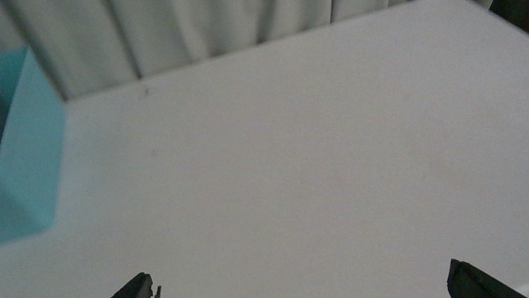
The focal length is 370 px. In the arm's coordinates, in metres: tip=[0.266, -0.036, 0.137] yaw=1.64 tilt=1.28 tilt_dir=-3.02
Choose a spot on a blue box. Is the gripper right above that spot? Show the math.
Blue box: pixel (6, 167)
Where the gripper would land: below the image
Error right in the image ≈ -0.259 m
Error up in the image ≈ 0.194 m
Image right, in the arm's axes = (cos(yaw), sin(yaw)) = (cos(1.64), sin(1.64)) = (-0.069, 0.998)
Image up, in the arm's axes = (-sin(yaw), cos(yaw)) = (-0.998, -0.069)
Move = error right * image right + error up * image up = -0.259 * (-0.069, 0.998) + 0.194 * (-0.998, -0.069) = (-0.176, -0.272) m
Target = tip + move = (0.266, -0.036) + (-0.176, -0.272) = (0.090, -0.308) m
Distance to move = sqrt((-0.176)^2 + (-0.272)^2) = 0.324 m
Lined up (within 0.02 m)? 0.324 >= 0.02, so no
